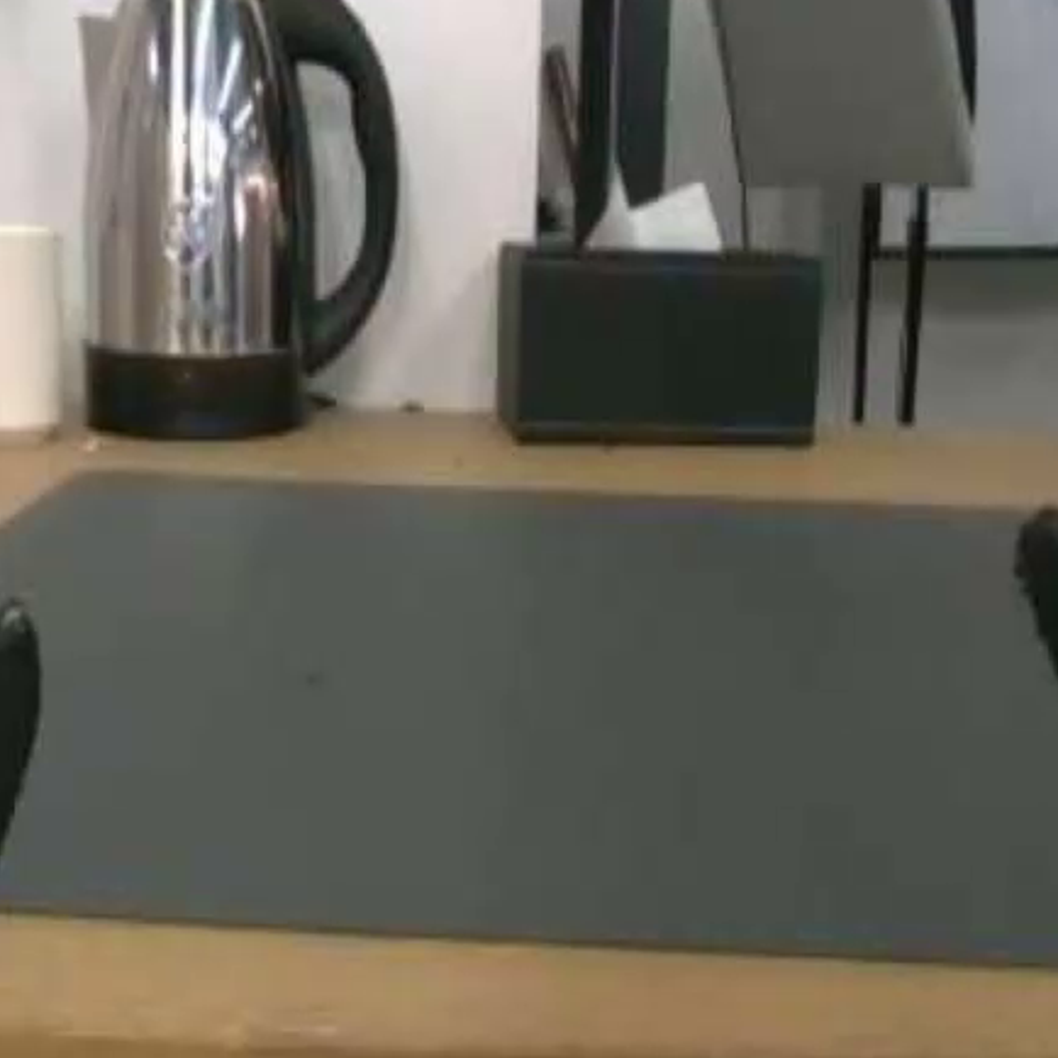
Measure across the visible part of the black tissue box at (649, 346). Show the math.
Real size ~ 20.8 cm
Edges: (501, 343), (820, 351)
Size in the image = sqrt((820 - 501)**2 + (351 - 343)**2) = 319 px
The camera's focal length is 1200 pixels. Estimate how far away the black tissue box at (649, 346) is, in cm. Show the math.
Depth = focal length * real size / size in the image = 1200 * 20.8 / 319 = 78.2 cm
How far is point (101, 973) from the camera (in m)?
0.23
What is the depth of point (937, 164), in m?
1.79
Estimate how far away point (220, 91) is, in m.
0.74
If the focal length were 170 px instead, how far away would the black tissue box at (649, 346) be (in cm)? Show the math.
Depth = focal length * real size / size in the image = 170 * 20.8 / 319 = 11.1 cm
